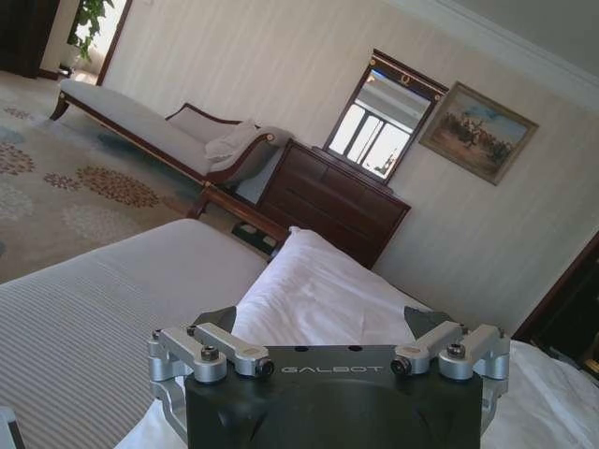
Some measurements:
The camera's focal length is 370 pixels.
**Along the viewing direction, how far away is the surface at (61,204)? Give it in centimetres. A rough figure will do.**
202 centimetres

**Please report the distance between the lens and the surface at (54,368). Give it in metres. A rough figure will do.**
0.68 metres

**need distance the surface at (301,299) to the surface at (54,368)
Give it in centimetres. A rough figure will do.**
61 centimetres

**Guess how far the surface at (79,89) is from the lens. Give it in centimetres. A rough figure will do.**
302 centimetres

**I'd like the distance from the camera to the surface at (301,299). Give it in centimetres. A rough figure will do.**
108 centimetres

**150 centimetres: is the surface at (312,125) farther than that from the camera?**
yes

